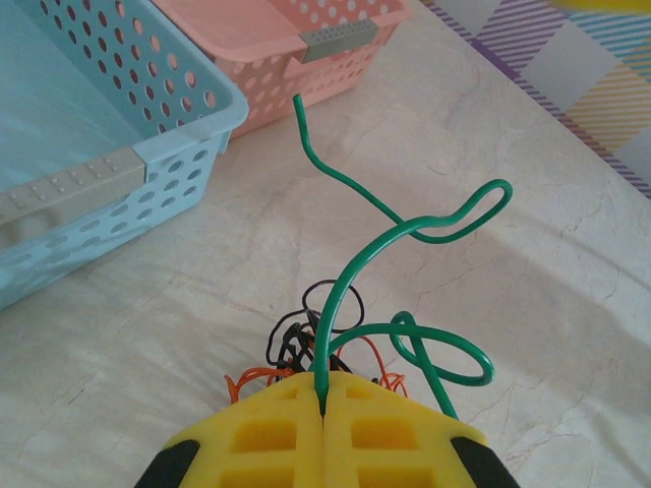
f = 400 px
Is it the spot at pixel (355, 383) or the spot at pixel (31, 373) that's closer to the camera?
Of the spot at pixel (355, 383) and the spot at pixel (31, 373), the shallower in depth is the spot at pixel (355, 383).
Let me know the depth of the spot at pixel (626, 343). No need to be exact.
The depth of the spot at pixel (626, 343) is 13 inches.
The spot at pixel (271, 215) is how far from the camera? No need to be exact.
The estimated depth of the spot at pixel (271, 215) from the camera is 10 inches.
